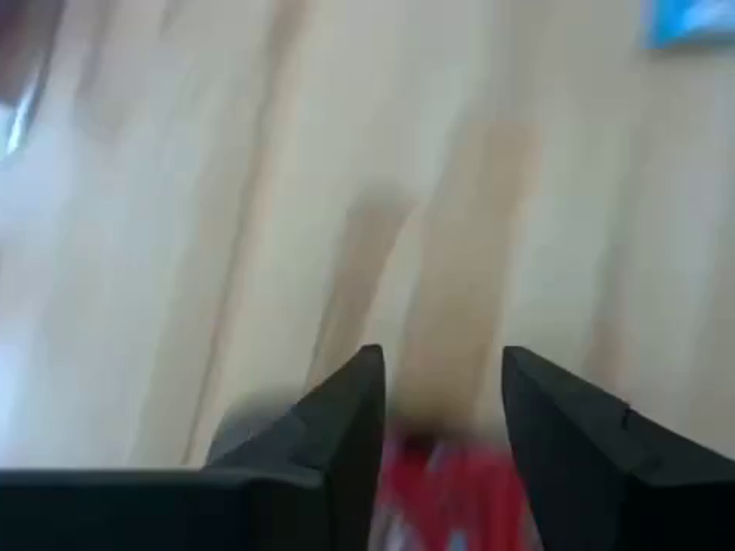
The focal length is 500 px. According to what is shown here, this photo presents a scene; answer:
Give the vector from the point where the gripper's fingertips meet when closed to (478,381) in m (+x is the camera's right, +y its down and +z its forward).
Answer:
(0.038, 0.032, 0.133)

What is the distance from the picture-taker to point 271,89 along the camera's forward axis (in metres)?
0.271

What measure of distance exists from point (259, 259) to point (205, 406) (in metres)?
0.084

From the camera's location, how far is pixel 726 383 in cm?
21.8

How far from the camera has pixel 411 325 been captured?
25.0cm

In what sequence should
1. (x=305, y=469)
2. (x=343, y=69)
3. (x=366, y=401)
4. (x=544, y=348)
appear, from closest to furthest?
(x=305, y=469) < (x=366, y=401) < (x=544, y=348) < (x=343, y=69)

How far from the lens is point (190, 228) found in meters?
0.276

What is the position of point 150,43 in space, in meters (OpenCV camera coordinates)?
(-0.122, -0.131, 0.287)

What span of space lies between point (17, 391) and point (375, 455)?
11.30 inches

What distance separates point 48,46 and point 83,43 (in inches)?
0.88

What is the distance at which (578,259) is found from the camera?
23.4 cm

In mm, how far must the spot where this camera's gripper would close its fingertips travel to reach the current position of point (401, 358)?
143

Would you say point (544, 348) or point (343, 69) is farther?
point (343, 69)

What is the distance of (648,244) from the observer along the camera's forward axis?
0.228 metres

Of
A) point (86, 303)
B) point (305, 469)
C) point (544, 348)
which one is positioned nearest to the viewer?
point (305, 469)

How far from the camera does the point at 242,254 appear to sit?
0.270 metres

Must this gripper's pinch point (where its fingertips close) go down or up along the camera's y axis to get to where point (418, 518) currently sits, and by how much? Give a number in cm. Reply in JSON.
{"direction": "down", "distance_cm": 8.7}

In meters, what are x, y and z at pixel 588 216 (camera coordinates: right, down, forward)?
(0.107, -0.029, 0.234)

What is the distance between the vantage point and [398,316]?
0.251 m

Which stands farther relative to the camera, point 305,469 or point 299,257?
point 299,257

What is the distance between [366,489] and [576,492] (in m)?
0.033

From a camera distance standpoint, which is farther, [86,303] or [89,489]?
[86,303]

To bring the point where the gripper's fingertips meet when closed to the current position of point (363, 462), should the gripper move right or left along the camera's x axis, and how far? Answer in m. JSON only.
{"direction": "left", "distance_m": 0.018}

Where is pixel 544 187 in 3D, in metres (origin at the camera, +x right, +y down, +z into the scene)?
(0.087, -0.043, 0.239)

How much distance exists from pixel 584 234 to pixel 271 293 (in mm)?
161

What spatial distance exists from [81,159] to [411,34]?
0.648 ft

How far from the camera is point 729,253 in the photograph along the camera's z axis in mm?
220
